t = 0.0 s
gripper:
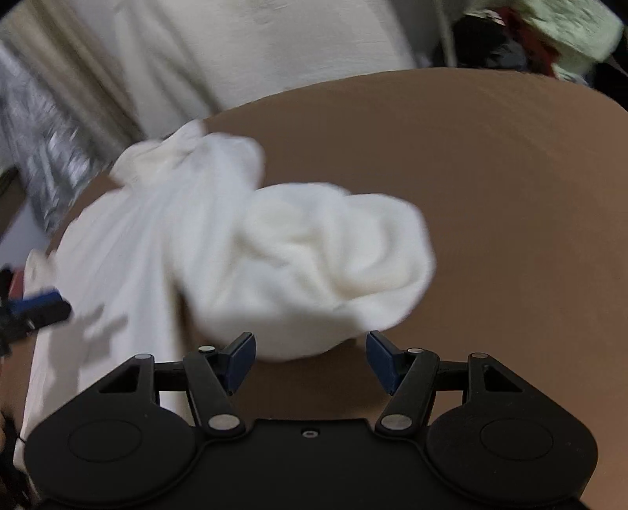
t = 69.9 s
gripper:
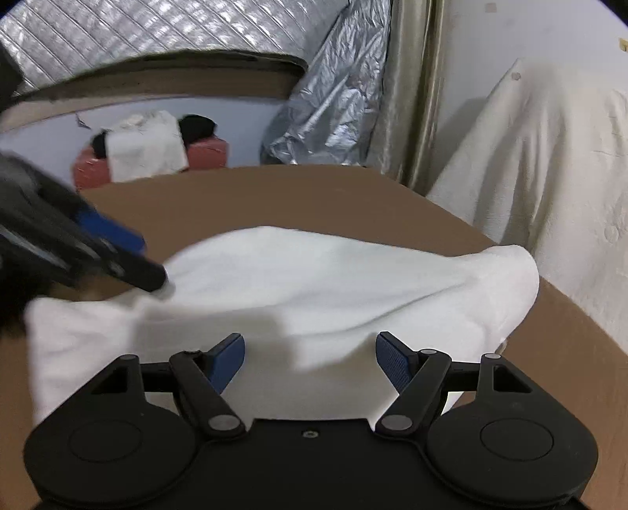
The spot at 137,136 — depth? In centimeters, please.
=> 52.5 cm
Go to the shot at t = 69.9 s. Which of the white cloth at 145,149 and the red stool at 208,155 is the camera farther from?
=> the red stool
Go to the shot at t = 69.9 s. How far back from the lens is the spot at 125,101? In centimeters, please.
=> 65.4 cm
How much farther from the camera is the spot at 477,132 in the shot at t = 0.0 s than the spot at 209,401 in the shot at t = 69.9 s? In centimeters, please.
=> 18.7 cm
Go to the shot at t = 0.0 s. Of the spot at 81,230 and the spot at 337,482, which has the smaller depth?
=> the spot at 337,482
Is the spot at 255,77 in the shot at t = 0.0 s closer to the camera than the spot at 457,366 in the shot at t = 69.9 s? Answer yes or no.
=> no
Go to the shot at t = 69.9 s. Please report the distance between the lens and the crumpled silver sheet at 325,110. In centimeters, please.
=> 93.1 cm
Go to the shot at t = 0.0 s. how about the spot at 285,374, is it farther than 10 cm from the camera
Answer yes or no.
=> yes
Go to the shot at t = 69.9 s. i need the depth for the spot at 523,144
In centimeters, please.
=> 52.9 cm
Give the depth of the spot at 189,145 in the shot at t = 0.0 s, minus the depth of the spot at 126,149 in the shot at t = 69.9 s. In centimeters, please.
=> -12.6 cm
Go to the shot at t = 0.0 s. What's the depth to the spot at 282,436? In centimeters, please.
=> 5.5 cm
